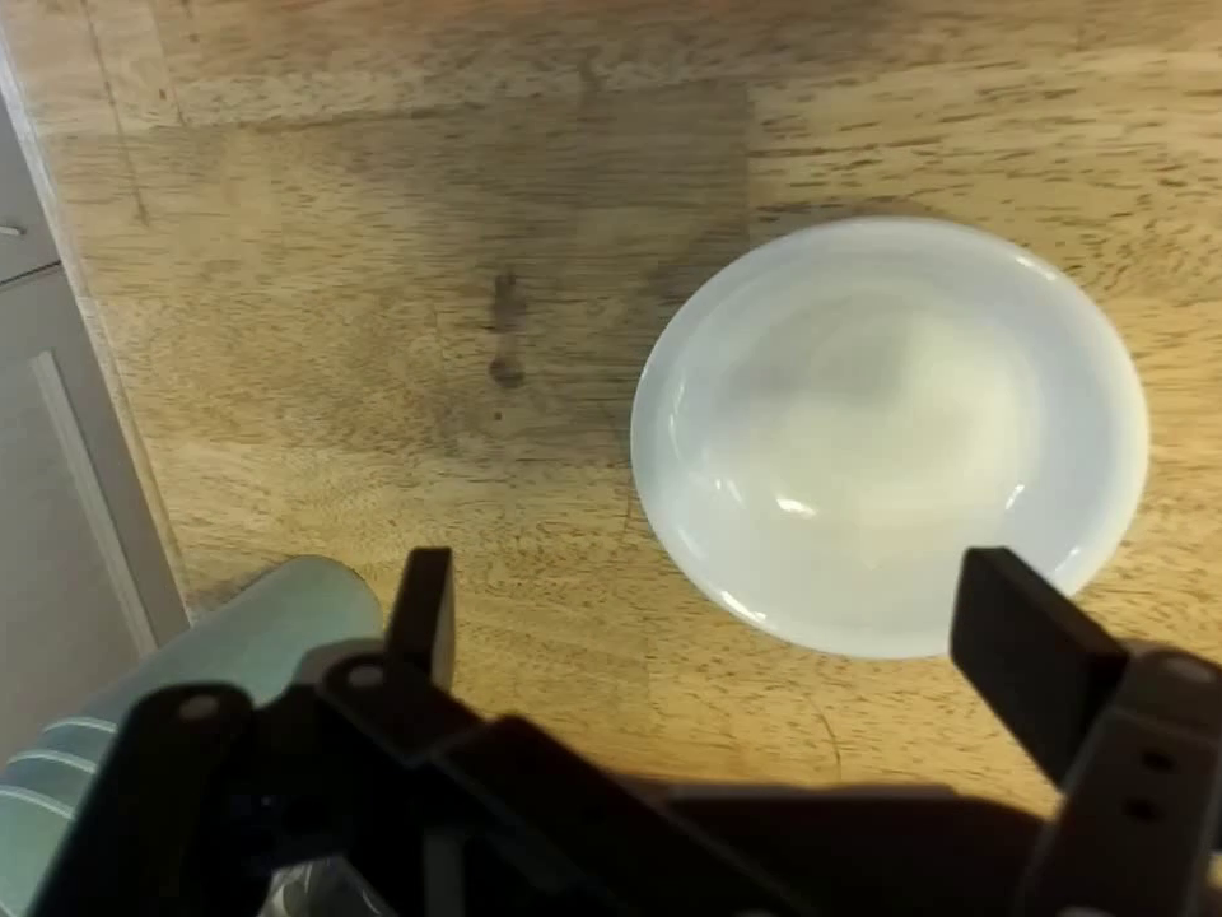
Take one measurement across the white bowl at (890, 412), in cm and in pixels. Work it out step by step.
True span ≈ 14.8 cm
Edge pixels: (659, 537), (1113, 330)
Apparent span = √((1113 − 659)² + (537 − 330)²) = 499 px
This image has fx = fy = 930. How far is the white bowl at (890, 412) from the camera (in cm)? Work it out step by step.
Distance = focal length × true span / apparent span = 930 × 14.8 / 499 = 27.6 cm
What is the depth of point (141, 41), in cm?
32.3
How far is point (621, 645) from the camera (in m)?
0.378
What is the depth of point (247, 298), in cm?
36.2
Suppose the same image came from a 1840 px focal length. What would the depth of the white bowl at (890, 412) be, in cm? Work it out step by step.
Distance = focal length × true span / apparent span = 1840 × 14.8 / 499 = 54.6 cm
